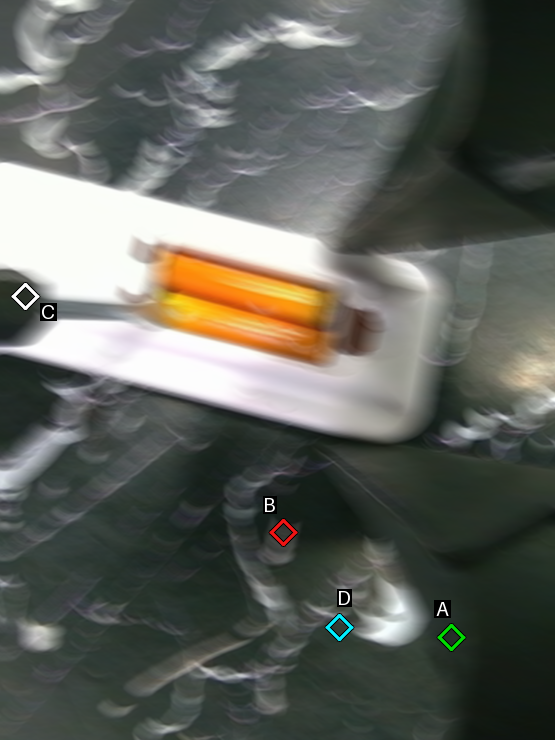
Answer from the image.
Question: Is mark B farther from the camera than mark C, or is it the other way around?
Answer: Mark B.

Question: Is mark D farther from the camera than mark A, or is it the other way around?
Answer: Mark D.

